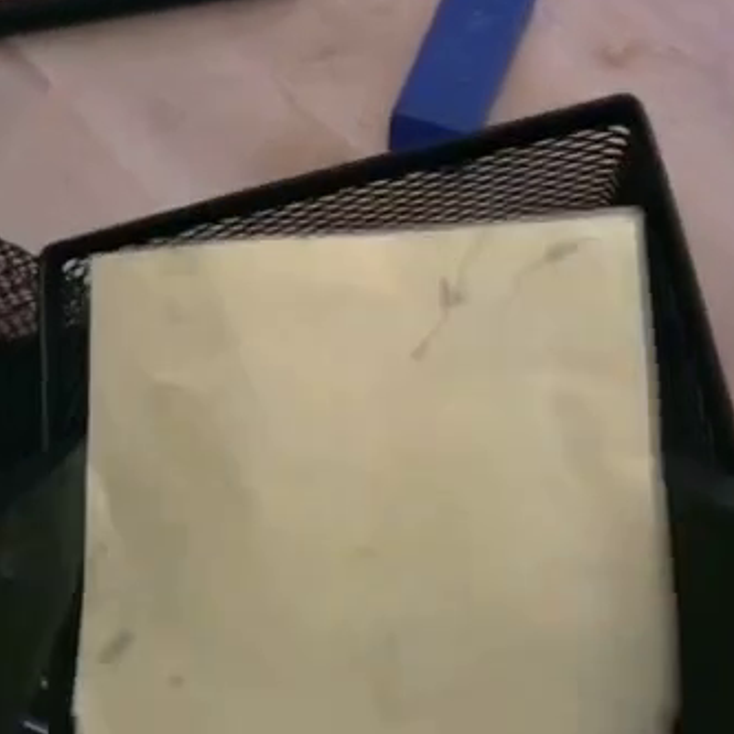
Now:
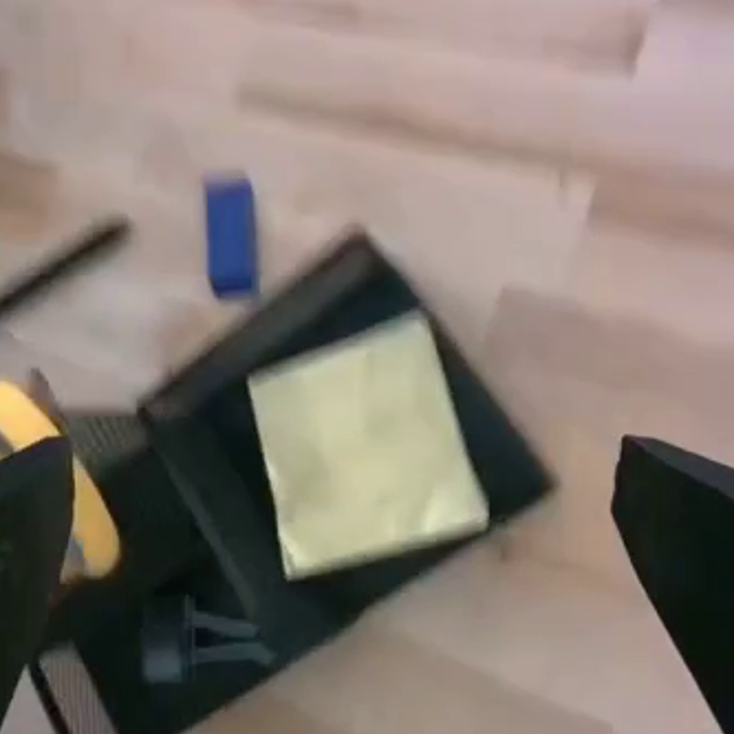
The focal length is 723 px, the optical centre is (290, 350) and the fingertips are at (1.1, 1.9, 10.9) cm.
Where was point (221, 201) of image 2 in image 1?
out of view
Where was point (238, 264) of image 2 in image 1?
[453, 113]
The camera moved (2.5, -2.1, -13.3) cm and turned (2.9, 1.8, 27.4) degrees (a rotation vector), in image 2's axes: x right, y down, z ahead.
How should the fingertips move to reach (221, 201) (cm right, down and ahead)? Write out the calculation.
Same point in image 1: out of view, so can't triangulate
Estimated depth ≈ 30.2 cm
Right of the camera = (x − centre x) × depth / focal length = (221 − 290) × 30.2 / 723 = -2.9 cm
Down from the camera = (y − centre y) × depth / focal length = (201 − 350) × 30.2 / 723 = -6.2 cm
Offset = (right, down, depth) − fingertips = (-2.9, -6.2, 30.2) − (1.1, 1.9, 10.9) = (-4.0, -8.1, 19.3) cm
If I closed now, would that point be between the fingertips? no
